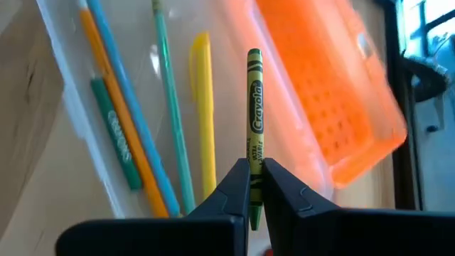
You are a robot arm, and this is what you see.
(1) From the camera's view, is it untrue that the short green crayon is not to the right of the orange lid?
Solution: no
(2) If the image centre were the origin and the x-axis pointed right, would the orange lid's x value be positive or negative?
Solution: positive
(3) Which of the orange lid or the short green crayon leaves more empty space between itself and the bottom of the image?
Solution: the orange lid
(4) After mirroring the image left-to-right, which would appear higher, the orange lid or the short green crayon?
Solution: the orange lid
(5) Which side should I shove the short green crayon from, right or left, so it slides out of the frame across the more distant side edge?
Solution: left
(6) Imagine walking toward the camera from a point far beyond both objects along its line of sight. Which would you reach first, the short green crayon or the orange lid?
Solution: the orange lid
